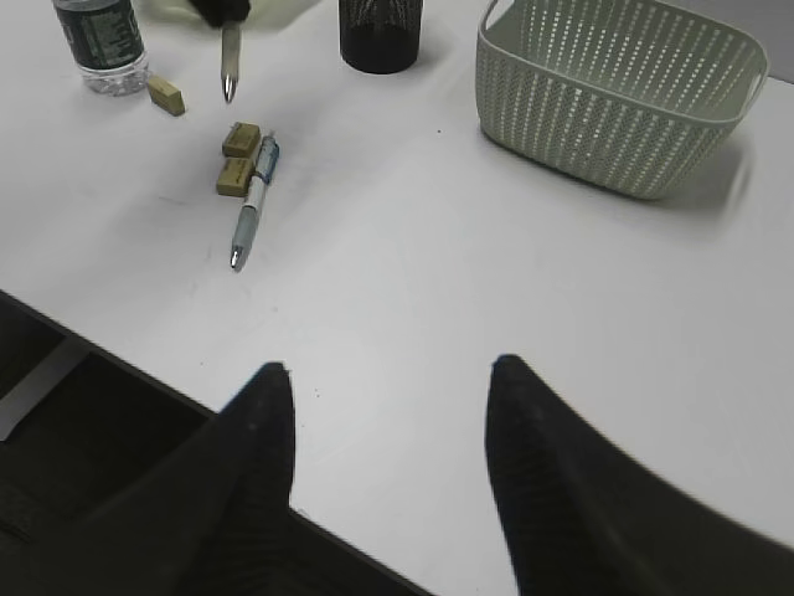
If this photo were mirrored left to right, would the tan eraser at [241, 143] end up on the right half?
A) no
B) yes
B
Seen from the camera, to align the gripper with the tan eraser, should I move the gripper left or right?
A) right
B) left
B
